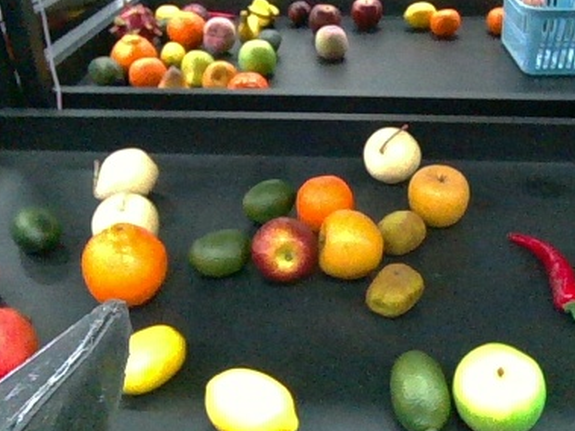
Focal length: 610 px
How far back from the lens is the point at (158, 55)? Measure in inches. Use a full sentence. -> From where the picture was taken, the point at (158, 55) is about 58.8in away.
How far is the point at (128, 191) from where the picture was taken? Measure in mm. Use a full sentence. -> Seen from the camera, the point at (128, 191) lies at a depth of 900mm.
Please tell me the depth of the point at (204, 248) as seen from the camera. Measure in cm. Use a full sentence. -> The estimated depth of the point at (204, 248) from the camera is 77.1cm.
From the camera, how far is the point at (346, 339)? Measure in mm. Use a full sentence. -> The z-distance from the camera to the point at (346, 339) is 680mm.
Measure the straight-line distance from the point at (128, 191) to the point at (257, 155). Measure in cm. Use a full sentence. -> Measured point to point, the point at (128, 191) and the point at (257, 155) are 24.8cm apart.
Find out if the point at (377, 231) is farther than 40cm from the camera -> yep
